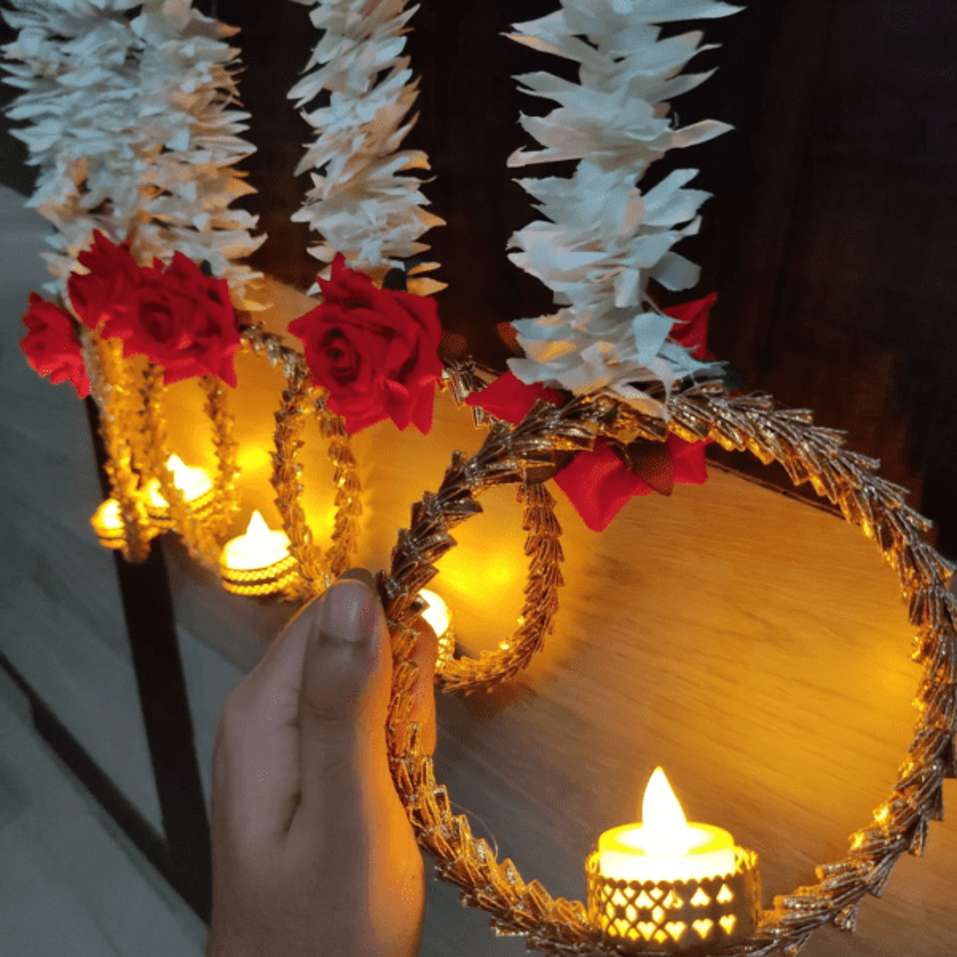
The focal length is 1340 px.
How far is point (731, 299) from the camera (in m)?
0.35
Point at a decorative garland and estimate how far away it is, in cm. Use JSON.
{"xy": [801, 466], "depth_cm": 31.3}
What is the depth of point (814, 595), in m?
0.36
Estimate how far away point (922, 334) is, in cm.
31.7
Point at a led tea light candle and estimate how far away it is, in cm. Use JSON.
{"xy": [670, 881], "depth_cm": 33.2}
